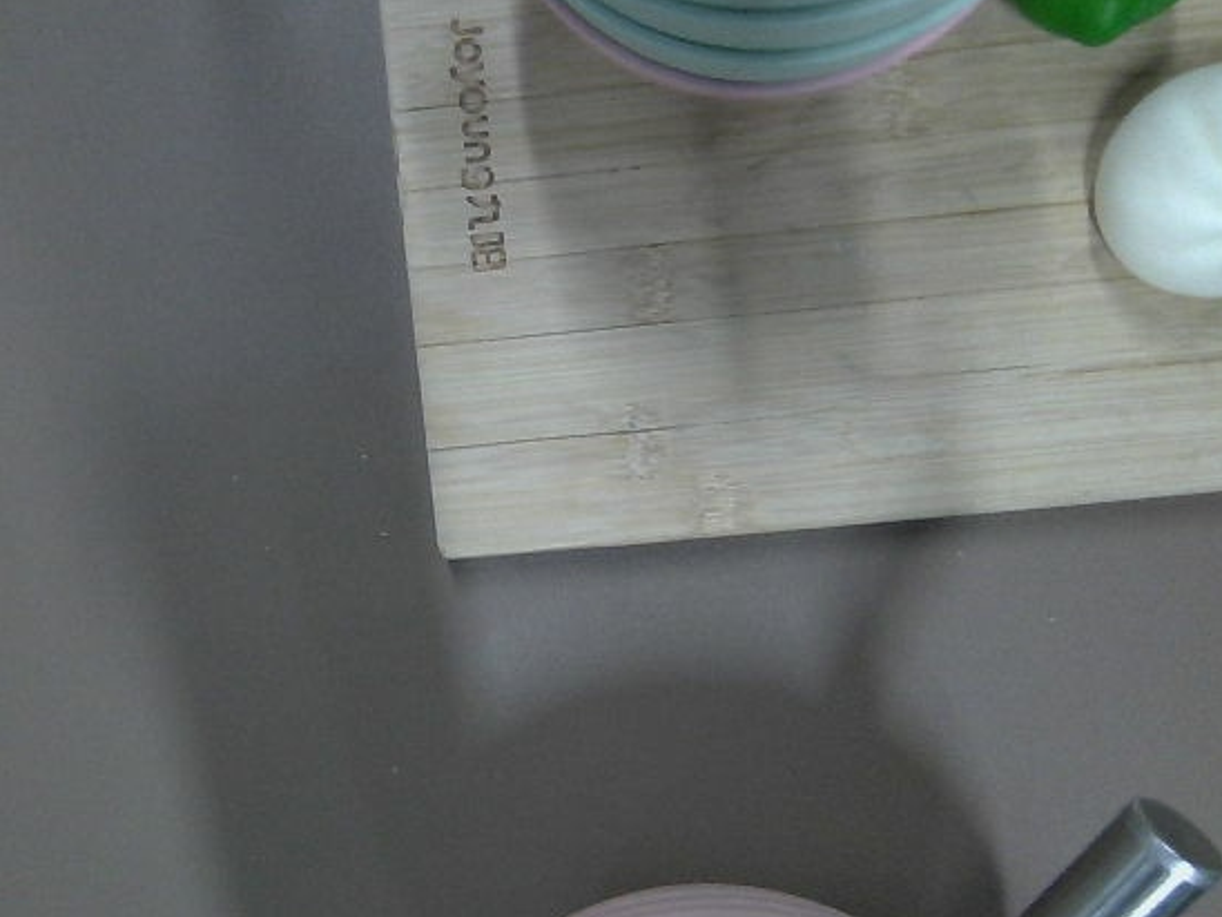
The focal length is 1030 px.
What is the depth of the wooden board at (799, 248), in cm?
29.4
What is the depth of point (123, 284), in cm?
32.4
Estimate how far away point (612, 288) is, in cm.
30.0
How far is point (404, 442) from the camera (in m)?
0.325
